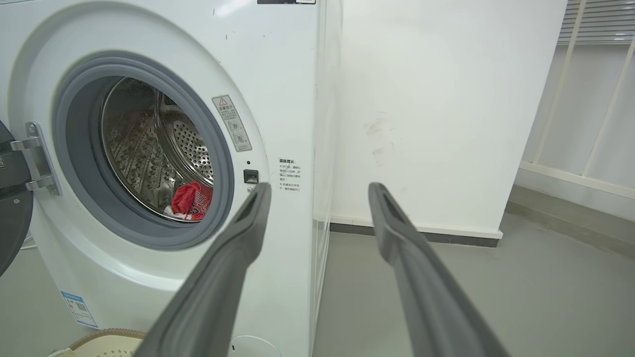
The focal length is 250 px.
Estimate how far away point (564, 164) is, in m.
1.187
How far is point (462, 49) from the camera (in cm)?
78.8
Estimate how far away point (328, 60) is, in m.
0.379
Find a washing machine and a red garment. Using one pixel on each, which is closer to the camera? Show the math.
Washing machine: pixel (168, 94), depth ~ 34.4 cm
Red garment: pixel (192, 196), depth ~ 55.2 cm
Depths: 34.4 < 55.2
Closer: washing machine
